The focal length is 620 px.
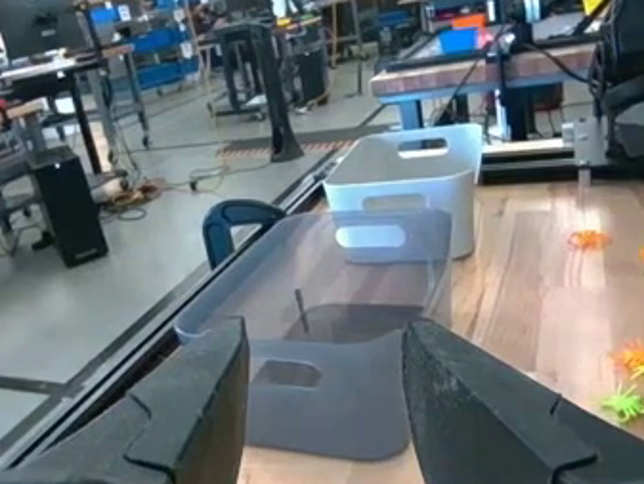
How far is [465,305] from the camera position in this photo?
1.634 feet

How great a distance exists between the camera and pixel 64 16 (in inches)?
138.73

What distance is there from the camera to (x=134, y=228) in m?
3.773

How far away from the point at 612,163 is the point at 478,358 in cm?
67.8

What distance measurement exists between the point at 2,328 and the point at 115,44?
261.0 cm

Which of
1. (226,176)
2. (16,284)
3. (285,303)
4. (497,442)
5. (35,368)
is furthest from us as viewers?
(226,176)

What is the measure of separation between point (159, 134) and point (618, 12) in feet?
17.499

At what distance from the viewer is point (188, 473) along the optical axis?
2.38 inches

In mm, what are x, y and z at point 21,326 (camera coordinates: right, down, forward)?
(-1363, 382, 2709)

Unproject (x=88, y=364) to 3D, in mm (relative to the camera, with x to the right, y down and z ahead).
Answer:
(-888, 465, 2290)

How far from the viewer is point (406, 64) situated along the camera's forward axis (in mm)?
1915

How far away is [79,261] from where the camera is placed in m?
3.394

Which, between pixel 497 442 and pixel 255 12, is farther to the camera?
pixel 255 12

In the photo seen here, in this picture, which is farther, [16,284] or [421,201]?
[16,284]

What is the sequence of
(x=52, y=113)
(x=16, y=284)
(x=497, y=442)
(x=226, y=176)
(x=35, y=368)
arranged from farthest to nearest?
(x=226, y=176), (x=52, y=113), (x=16, y=284), (x=35, y=368), (x=497, y=442)

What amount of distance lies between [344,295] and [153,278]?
2595 mm

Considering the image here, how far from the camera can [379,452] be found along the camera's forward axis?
1.141ft

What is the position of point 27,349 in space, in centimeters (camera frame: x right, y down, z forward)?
(-123.0, 44.7, 249.3)

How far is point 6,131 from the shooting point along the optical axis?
3455mm

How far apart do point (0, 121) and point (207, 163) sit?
6.010 ft

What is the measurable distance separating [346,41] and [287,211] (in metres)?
5.124

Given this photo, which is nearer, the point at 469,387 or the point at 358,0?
the point at 469,387

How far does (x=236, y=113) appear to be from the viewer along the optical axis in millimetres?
5551
